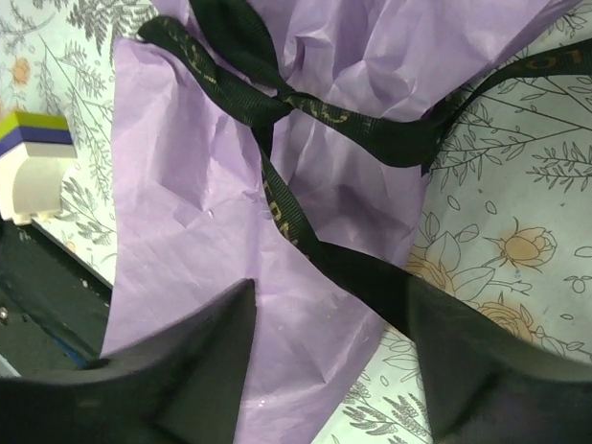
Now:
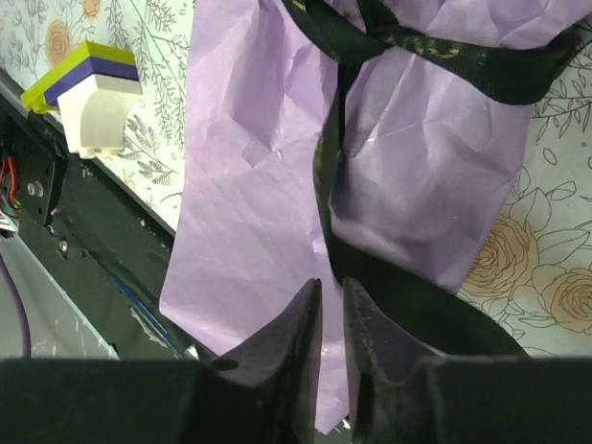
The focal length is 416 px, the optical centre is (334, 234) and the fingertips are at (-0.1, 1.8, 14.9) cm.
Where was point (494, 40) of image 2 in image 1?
[379, 112]
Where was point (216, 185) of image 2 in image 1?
[149, 247]
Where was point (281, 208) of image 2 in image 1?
[215, 265]
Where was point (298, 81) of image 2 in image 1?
[220, 147]
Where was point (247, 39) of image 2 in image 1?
[168, 113]
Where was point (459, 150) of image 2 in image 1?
[364, 207]
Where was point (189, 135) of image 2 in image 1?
[118, 202]
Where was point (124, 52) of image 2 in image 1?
[56, 117]
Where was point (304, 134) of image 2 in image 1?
[232, 193]
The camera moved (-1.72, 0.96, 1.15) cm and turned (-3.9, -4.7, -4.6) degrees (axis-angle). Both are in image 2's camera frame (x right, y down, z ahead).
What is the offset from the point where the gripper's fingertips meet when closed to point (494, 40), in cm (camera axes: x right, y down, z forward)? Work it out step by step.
Same point in image 1: (379, 112)
Lens distortion: small
Without the rotation = (379, 112) rotated by (3.9, 4.7, 4.6) degrees = (427, 84)
Shift in x = 427 − 494 = -67 px
Pixels from centre = 427 − 334 = 93 px
Depth = (focal length × move right − pixels from centre × move ahead) / shift = (416 × (-1.72) − 93 × 1.15) / (-67) = (-715.52 − 106.95) / (-67) = -822.47 / (-67) = 12.3 cm
Right of the camera = (x − centre x) × depth / focal length = (494 − 334) × 12.3 / 416 = 4.7 cm
Down from the camera = (y − centre y) × depth / focal length = (40 − 234) × 12.3 / 416 = -5.7 cm
From the fingertips = (right, down, depth) − fingertips = (4.7, -5.7, 12.3) − (-0.1, 1.8, 14.9) = (4.8, -7.5, -2.6) cm
Would the fingertips close on that exact spot? no
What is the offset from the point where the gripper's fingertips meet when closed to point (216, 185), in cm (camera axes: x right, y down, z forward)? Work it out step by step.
Same point in image 1: (149, 247)
Lens distortion: small
Without the rotation = (149, 247) rotated by (3.9, 4.7, 4.6) degrees = (189, 206)
Shift in x = 189 − 216 = -27 px
Pixels from centre = 189 − 334 = -145 px
Depth = (focal length × move right − pixels from centre × move ahead) / shift = (416 × (-1.72) − (-145) × 1.15) / (-27) = (-715.52 − (-166.75)) / (-27) = -548.77 / (-27) = 20.3 cm
Right of the camera = (x − centre x) × depth / focal length = (216 − 334) × 20.3 / 416 = -5.8 cm
Down from the camera = (y − centre y) × depth / focal length = (185 − 234) × 20.3 / 416 = -2.4 cm
From the fingertips = (right, down, depth) − fingertips = (-5.8, -2.4, 20.3) − (-0.1, 1.8, 14.9) = (-5.7, -4.2, 5.4) cm
Would the fingertips close on that exact spot? no
